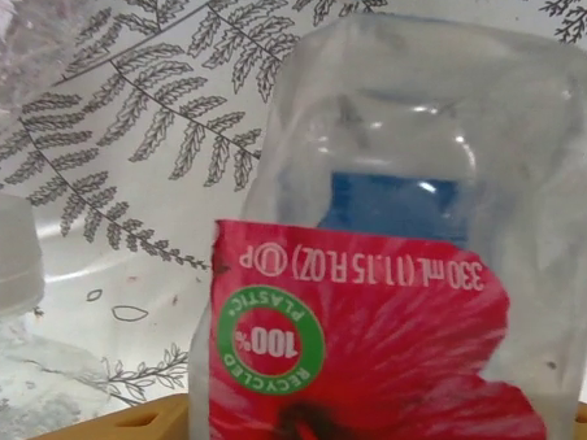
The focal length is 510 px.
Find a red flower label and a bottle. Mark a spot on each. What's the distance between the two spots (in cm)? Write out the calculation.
Red flower label: at (361, 432), depth ~ 5.7 cm
Bottle: at (14, 384), depth ~ 12.6 cm
Difference across the image ~ 8.7 cm
Depth difference = 12.6 - 5.7 = 6.9 cm
Total distance = sqrt(difference across the image**2 + depth difference**2) = sqrt(8.7**2 + 6.9**2) = 11.1 cm
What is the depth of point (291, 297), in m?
0.055
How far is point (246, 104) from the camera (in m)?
0.111
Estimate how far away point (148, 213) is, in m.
0.117
